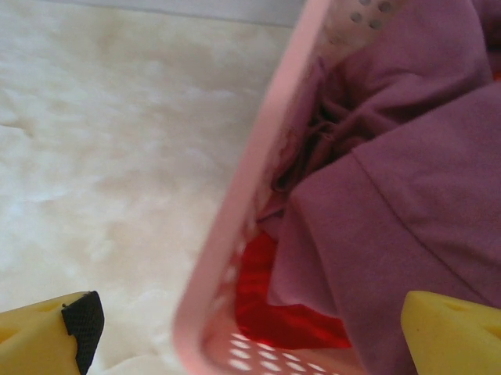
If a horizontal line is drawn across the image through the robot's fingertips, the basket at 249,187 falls above it.
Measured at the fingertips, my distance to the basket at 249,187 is 2.0 inches.
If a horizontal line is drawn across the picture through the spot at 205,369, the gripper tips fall above it.
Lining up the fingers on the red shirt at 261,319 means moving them 0.2 inches to the right and 3.0 inches down.
